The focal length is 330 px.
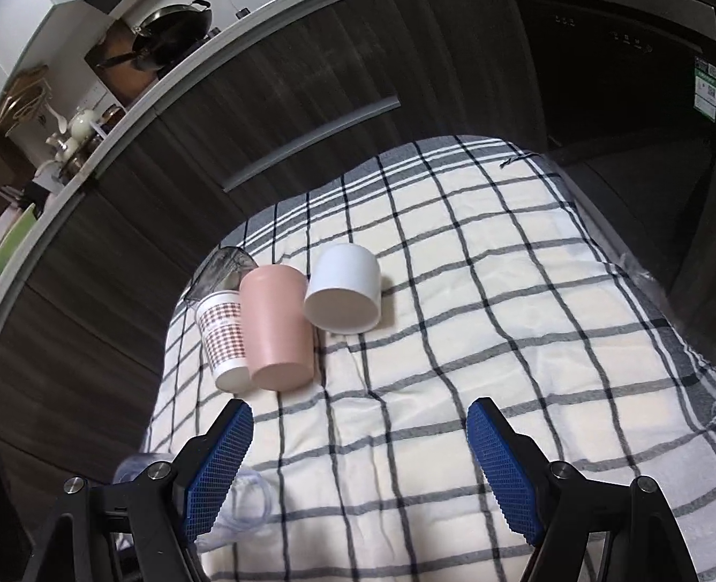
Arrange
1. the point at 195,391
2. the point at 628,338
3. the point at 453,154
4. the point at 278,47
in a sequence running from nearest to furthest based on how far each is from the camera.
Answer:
1. the point at 628,338
2. the point at 195,391
3. the point at 453,154
4. the point at 278,47

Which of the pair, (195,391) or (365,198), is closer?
(195,391)

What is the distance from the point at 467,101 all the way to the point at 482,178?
602 millimetres

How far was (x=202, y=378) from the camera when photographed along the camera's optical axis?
1.217 ft

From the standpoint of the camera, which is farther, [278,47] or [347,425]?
[278,47]

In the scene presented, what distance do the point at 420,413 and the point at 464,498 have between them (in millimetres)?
75

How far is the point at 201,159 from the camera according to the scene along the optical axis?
2.830 feet

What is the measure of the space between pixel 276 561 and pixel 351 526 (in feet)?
0.258

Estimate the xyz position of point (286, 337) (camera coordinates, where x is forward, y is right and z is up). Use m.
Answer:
(0.280, -0.061, -0.040)

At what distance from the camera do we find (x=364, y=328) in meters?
0.305

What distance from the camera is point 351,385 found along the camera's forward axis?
0.921ft

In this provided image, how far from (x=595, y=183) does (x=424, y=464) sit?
83.7 centimetres

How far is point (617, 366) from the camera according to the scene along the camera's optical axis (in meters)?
0.184

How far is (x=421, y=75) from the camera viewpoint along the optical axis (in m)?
0.731

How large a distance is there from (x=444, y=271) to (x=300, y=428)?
19.7cm

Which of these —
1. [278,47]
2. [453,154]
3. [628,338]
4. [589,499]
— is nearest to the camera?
[589,499]

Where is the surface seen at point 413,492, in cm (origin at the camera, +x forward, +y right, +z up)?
(20.1, 3.9, -14.2)

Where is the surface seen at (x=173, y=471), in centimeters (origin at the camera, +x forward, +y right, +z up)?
(6.6, -4.8, -4.5)

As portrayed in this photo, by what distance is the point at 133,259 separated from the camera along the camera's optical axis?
0.961 meters

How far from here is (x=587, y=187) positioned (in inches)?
28.29

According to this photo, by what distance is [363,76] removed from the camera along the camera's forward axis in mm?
733

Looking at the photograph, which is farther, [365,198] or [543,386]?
[365,198]

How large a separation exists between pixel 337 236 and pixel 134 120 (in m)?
0.804
